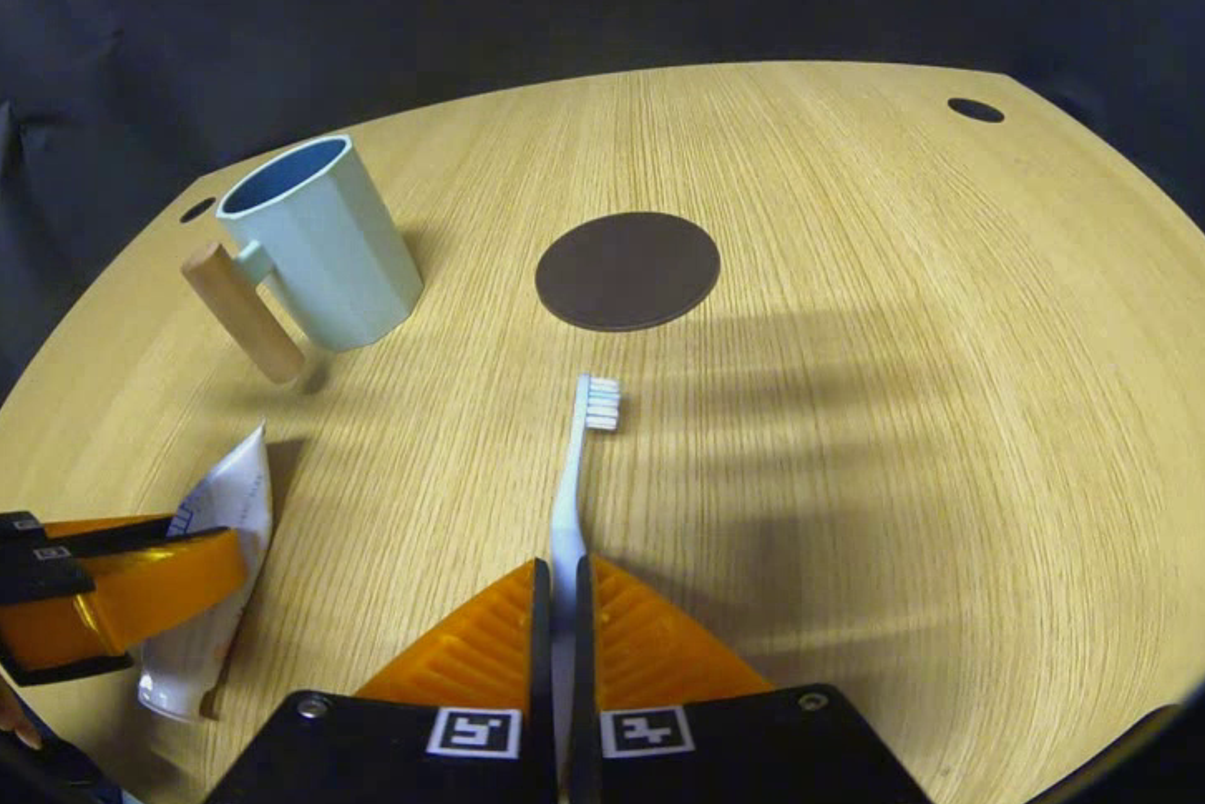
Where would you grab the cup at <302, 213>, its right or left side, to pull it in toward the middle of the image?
Right
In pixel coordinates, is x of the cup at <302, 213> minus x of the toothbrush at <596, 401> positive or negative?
Negative
